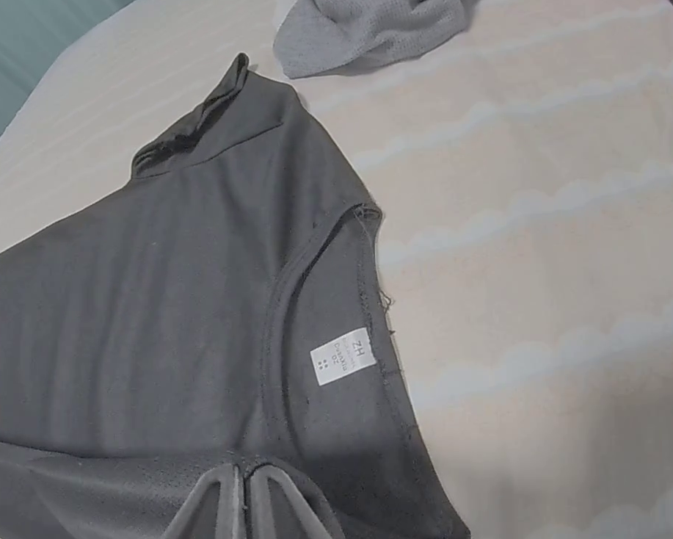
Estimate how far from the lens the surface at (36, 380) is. Roughly 244 mm.
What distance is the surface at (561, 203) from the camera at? 199 mm, roughly.
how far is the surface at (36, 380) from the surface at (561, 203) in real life Approximately 393 mm.
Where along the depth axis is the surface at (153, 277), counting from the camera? That's 259 mm.
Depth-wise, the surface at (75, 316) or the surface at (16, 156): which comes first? That would be the surface at (75, 316).
